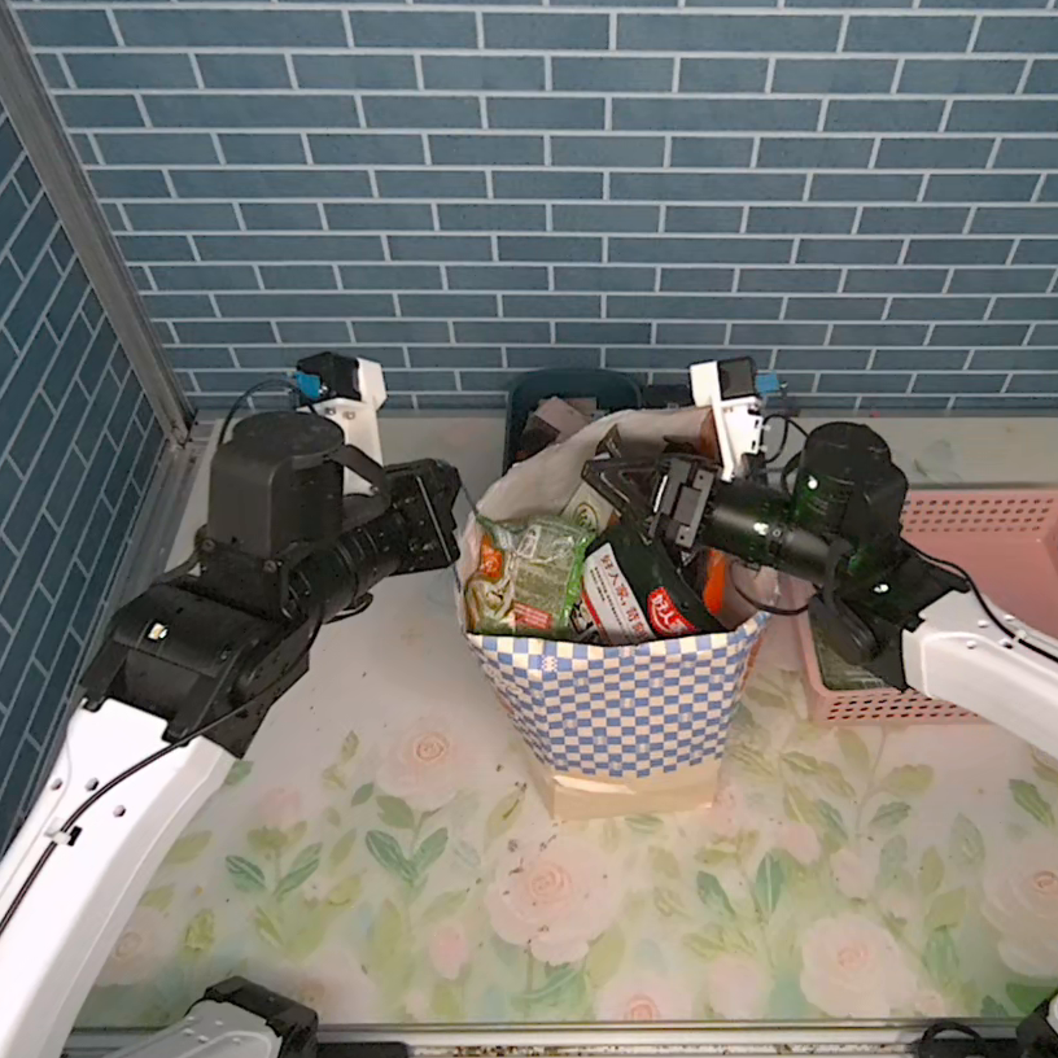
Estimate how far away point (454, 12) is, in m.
0.887
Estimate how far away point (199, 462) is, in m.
1.203
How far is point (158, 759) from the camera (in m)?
0.429
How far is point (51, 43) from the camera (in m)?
0.900
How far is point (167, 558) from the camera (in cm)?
109.9
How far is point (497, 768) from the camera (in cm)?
93.2
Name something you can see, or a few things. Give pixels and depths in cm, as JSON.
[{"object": "teal plastic bin", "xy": [568, 381], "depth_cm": 120.9}]
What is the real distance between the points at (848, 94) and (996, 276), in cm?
30.7
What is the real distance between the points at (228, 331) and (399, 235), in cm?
26.4
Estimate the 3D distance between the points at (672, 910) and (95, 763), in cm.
56.4
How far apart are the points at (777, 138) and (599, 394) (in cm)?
38.3
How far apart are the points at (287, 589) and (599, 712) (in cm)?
33.9
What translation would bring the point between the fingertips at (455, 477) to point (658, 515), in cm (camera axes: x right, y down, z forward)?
14.6, 2.7, -1.3
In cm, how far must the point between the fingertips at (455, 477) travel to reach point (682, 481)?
16.5
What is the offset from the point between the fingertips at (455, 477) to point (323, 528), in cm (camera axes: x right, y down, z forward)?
-4.3, 3.1, -18.7
